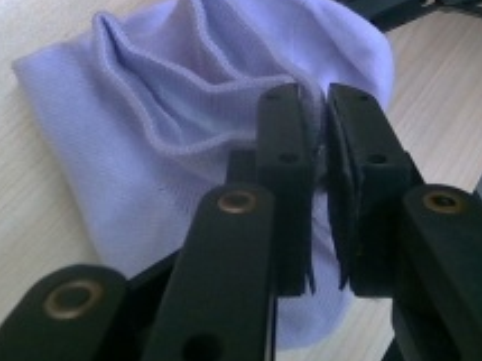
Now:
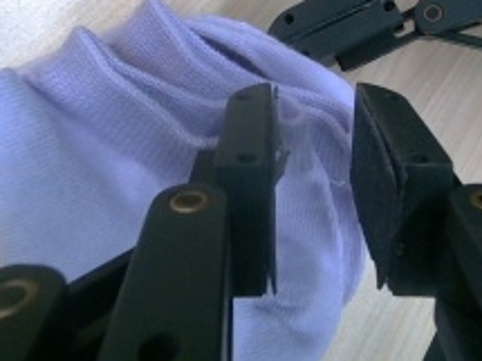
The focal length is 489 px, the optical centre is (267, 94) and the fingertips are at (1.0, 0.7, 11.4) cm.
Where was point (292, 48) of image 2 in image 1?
[346, 6]
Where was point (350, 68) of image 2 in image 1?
[383, 30]
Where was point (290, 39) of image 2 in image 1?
[340, 1]
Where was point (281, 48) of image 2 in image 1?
[338, 5]
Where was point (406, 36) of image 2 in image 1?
[429, 6]
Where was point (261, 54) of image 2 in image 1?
[324, 10]
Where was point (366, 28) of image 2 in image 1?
out of view
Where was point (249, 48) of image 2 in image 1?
[315, 4]
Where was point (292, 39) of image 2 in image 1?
[341, 1]
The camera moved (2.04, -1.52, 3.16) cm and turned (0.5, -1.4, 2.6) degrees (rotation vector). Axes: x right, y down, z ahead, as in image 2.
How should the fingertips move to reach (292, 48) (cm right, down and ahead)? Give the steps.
In image 1: (346, 6)
Lens distortion: small
Corrected for the turn = (346, 6) rotated by (-0.5, 1.4, -2.6) degrees = (354, 6)
Disparity in x = 354 − 292 = 62 px
Pixels from centre = 354 − 267 = 87 px
Depth = (focal length × move right − pixels from centre × move ahead) / disparity = (489 × 2.04 − 87 × 3.16) / 62 = (997.56 − 274.92) / 62 = 722.64 / 62 = 11.7 cm
Right of the camera = (x − centre x) × depth / focal length = (292 − 267) × 11.7 / 489 = 0.6 cm
Down from the camera = (y − centre y) × depth / focal length = (48 − 94) × 11.7 / 489 = -1.1 cm
From the fingertips = (right, down, depth) − fingertips = (0.6, -1.1, 11.7) − (1.0, 0.7, 11.4) = (-0.4, -1.8, 0.3) cm
Between the fingers? maybe
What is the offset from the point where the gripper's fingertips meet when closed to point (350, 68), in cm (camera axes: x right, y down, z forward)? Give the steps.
In image 1: (383, 30)
Lens distortion: small
Corrected for the turn = (383, 30) rotated by (-0.5, 1.4, -2.6) degrees = (393, 28)
Disparity in x = 393 − 350 = 43 px
Pixels from centre = 393 − 267 = 126 px
Depth = (focal length × move right − pixels from centre × move ahead) / disparity = (489 × 2.04 − 126 × 3.16) / 43 = (997.56 − 398.16) / 43 = 599.4 / 43 = 13.9 cm
Right of the camera = (x − centre x) × depth / focal length = (350 − 267) × 13.9 / 489 = 2.4 cm
Down from the camera = (y − centre y) × depth / focal length = (68 − 94) × 13.9 / 489 = -0.7 cm
From the fingertips = (right, down, depth) − fingertips = (2.4, -0.7, 13.9) − (1.0, 0.7, 11.4) = (1.4, -1.4, 2.5) cm
Between the fingers? no
